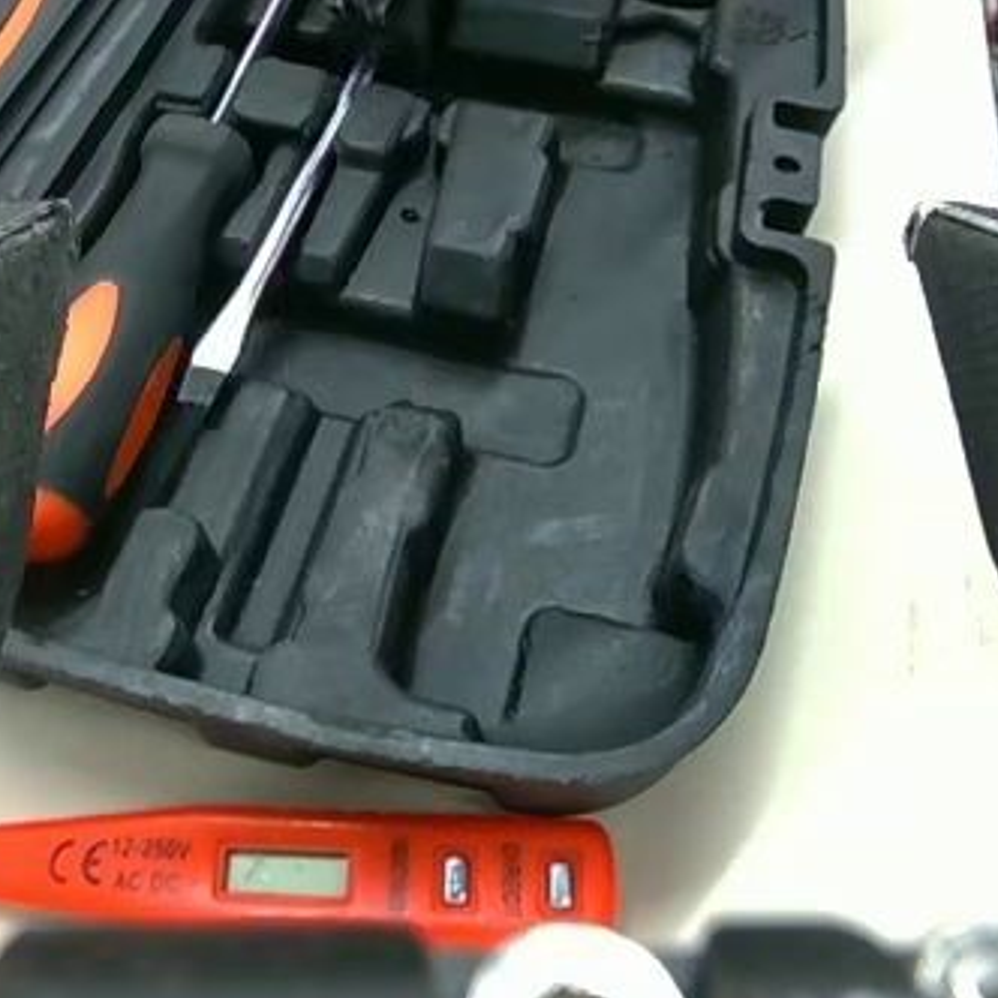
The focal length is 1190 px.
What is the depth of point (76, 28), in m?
0.243
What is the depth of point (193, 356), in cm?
21.3
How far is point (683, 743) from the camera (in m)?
0.158
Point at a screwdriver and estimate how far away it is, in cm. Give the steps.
Position in the image: (127, 320)
Endpoints: (113, 217), (209, 254)
Size in the image = √((209 − 113)² + (254 − 217)²) = 103 px
True size ≈ 1.8 cm
Depth = focal length × true size / size in the image = 1190 × 1.8 / 103 = 20.8 cm
